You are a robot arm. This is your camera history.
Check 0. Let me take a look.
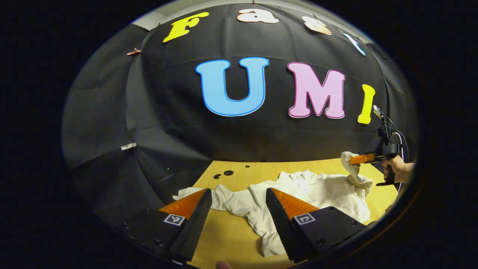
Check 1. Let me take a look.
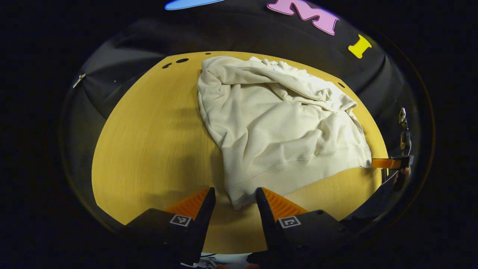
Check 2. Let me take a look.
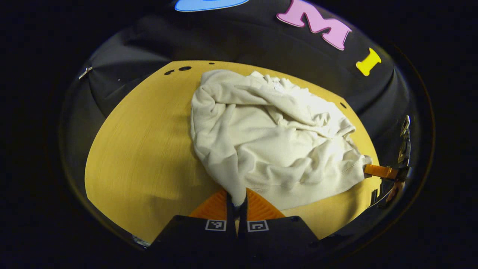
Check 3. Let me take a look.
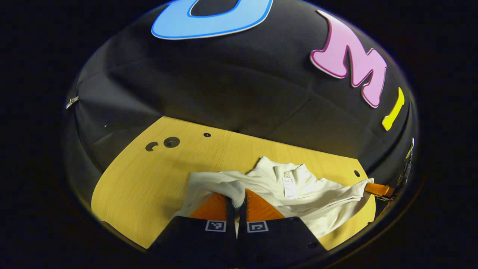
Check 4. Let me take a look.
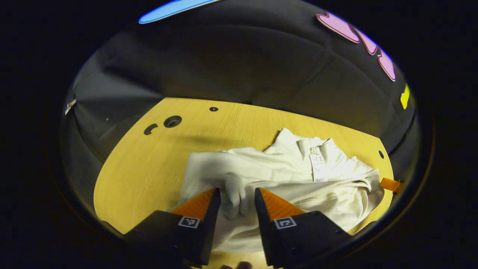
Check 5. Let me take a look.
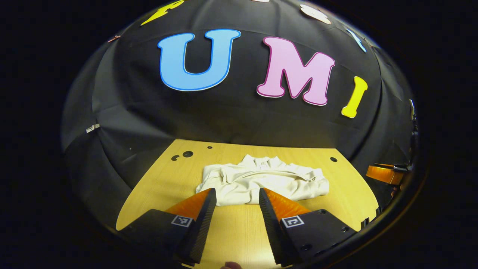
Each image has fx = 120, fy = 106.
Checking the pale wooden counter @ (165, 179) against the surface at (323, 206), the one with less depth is the surface at (323, 206).
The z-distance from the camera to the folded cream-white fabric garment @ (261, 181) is 36 cm.
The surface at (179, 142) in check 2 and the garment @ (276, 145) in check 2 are 17 cm apart.
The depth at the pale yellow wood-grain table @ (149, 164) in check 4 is 19 cm.
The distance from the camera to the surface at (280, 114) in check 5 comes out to 51 cm.
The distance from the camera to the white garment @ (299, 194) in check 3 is 26 cm.
